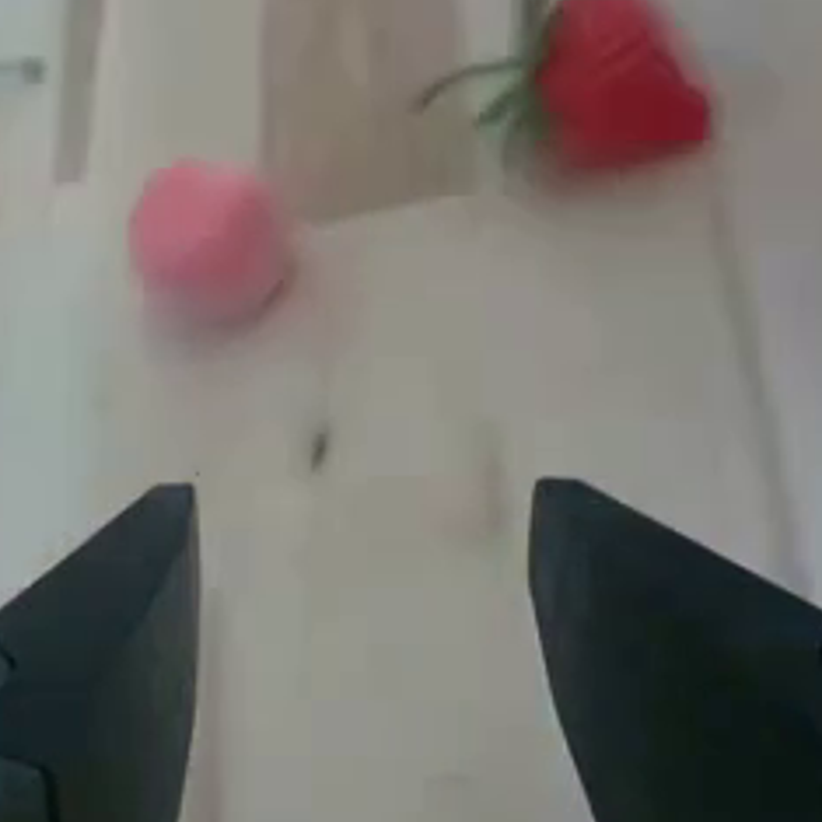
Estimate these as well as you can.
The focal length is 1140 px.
Q: Gust hitting the red strawberry @ column 599, row 96 on its outward-facing side: would it move left or right in the photo?
A: left
Q: For someone opposite the camera, to bring the small pink fruit @ column 211, row 253 closer to the red strawberry @ column 599, row 96, should I say move it to your right or left?
A: left
